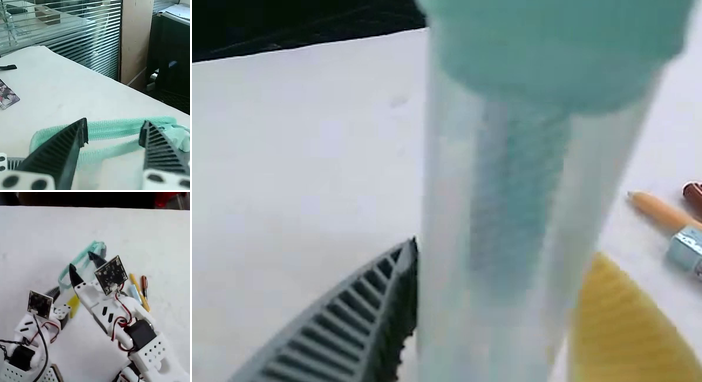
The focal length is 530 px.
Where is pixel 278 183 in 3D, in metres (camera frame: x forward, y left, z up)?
(0.355, 0.113, 0.005)

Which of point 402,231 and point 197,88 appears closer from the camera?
point 402,231

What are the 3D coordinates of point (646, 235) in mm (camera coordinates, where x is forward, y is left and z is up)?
(318, -119, -27)

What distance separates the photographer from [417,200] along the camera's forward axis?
341 millimetres

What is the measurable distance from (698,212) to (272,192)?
0.272 meters

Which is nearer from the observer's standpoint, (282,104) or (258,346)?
(258,346)

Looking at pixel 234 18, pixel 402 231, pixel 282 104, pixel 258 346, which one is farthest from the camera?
pixel 234 18

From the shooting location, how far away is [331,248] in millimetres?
314

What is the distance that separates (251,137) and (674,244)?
296 mm

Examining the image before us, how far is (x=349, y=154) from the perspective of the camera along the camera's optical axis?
1.231 ft

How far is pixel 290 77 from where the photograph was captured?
45.0cm

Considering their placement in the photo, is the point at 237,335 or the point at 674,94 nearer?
the point at 237,335

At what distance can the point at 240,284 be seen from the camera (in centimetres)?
29.5

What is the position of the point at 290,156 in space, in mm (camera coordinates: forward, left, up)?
(376, 111, 25)

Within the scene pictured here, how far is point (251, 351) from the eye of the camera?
0.267m

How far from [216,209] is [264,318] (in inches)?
3.71

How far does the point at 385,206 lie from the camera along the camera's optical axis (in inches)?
13.32

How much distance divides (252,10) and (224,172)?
415mm

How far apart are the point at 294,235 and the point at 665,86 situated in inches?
12.61

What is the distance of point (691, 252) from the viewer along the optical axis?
295 millimetres

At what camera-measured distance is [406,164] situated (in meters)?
0.367

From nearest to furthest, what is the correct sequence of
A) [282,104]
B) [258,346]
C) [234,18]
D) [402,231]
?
[258,346] → [402,231] → [282,104] → [234,18]
